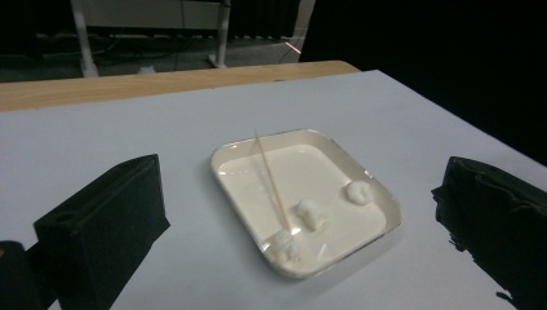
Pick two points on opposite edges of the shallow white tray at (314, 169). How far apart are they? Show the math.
Real size ≈ 14.8 cm
Opposite edges: (272, 135), (347, 255)
Apparent size = √((347 − 272)² + (255 − 135)²) = 142 px
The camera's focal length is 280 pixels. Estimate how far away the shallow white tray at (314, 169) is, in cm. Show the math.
Distance from the camera = focal length × real size / apparent size = 280 × 14.8 / 142 = 29.2 cm
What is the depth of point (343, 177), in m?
0.312
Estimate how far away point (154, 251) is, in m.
0.205
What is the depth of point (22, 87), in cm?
34.6
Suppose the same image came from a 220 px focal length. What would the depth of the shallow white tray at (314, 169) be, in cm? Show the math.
Distance from the camera = focal length × real size / apparent size = 220 × 14.8 / 142 = 22.9 cm
